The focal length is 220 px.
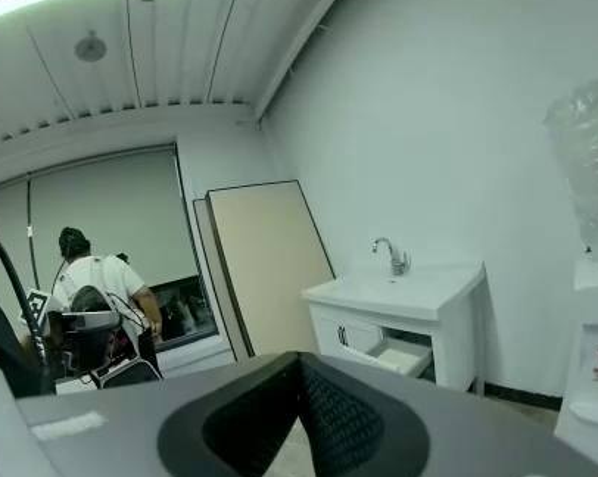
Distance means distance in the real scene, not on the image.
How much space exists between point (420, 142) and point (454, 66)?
42.3cm

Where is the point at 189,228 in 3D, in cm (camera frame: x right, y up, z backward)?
(-116.7, 10.5, -223.6)

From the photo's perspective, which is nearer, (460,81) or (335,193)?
(460,81)

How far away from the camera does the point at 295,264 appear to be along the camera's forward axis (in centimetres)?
189.8

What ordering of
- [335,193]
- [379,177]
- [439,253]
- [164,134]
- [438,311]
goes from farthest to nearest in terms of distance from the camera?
1. [164,134]
2. [335,193]
3. [379,177]
4. [439,253]
5. [438,311]

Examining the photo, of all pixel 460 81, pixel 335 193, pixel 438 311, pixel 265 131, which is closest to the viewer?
pixel 438 311

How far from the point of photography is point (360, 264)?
168.9cm

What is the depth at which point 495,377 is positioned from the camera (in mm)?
844

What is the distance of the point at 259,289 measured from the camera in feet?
5.621

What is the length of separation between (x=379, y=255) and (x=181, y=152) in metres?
2.148

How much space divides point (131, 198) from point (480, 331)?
10.044 feet

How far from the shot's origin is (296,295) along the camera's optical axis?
5.932ft

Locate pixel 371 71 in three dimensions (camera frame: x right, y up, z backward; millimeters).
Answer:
(456, 1065, -1182)

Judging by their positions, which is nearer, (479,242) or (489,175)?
(489,175)

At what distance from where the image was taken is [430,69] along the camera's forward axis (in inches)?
34.61

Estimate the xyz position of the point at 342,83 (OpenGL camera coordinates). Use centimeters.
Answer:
(31.1, 113.8, -142.1)

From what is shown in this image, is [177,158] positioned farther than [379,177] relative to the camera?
Yes

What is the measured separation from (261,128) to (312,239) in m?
1.559

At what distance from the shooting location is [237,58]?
1693 mm

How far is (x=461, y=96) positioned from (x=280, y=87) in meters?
1.875

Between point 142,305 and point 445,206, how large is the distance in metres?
1.725

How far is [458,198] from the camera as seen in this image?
949 millimetres

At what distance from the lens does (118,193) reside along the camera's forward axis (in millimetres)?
1954
